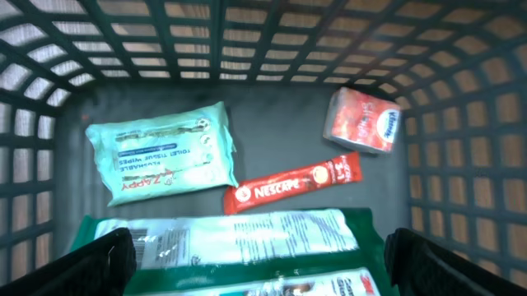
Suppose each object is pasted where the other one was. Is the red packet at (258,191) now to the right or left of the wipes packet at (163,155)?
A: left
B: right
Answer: A
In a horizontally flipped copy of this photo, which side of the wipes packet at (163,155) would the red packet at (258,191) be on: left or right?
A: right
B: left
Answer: B
